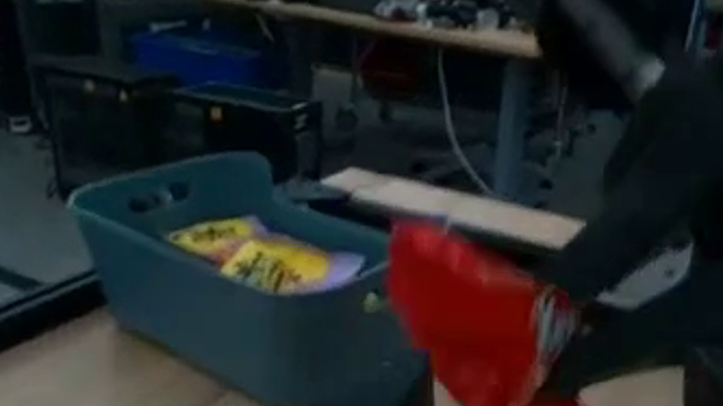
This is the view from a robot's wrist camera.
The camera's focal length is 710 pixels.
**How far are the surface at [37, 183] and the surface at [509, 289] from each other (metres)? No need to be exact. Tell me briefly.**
Roughly 3.3 m.

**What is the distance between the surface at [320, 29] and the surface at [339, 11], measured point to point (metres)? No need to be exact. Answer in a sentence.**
They're about 0.8 m apart.

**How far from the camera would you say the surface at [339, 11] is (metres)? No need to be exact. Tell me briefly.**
Somewhere near 2.8 m.

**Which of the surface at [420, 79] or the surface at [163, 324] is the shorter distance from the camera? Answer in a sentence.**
It's the surface at [163, 324].

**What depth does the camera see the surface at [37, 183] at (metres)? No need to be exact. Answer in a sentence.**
The surface at [37, 183] sits about 3.1 m away.

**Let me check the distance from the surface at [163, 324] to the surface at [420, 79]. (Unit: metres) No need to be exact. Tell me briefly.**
Looks like 3.0 m.

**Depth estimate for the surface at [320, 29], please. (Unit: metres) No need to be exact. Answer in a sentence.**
That's 3.5 m.

